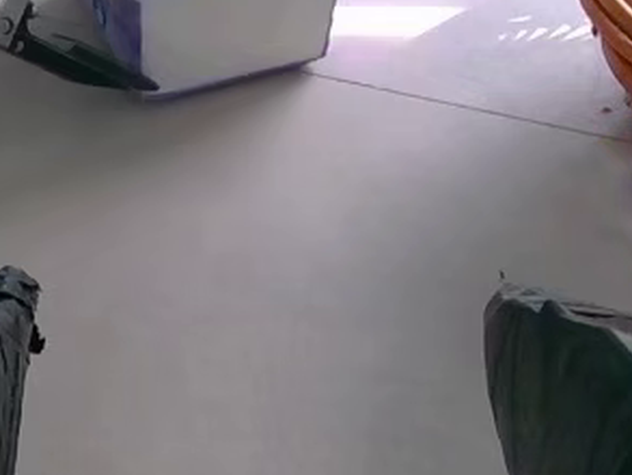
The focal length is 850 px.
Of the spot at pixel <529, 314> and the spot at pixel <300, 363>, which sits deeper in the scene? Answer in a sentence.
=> Between the spot at pixel <529, 314> and the spot at pixel <300, 363>, the more distant from the lens is the spot at pixel <300, 363>.
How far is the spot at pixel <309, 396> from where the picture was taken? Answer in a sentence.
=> In camera coordinates, the spot at pixel <309, 396> has a depth of 244 mm.
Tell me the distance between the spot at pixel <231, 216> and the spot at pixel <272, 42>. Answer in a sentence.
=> The distance of the spot at pixel <231, 216> from the spot at pixel <272, 42> is about 77 mm.
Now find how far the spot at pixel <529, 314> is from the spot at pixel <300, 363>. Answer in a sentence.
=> The real-world distance between the spot at pixel <300, 363> and the spot at pixel <529, 314> is approximately 162 mm.
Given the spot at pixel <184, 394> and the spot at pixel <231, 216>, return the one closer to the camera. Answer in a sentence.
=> Looking at the spot at pixel <184, 394> and the spot at pixel <231, 216>, the camera sits closer to the spot at pixel <184, 394>.
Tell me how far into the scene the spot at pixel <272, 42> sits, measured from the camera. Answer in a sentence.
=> By my estimate, the spot at pixel <272, 42> is 329 mm from the camera.
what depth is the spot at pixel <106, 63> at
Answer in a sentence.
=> The picture puts the spot at pixel <106, 63> at a depth of 304 mm.
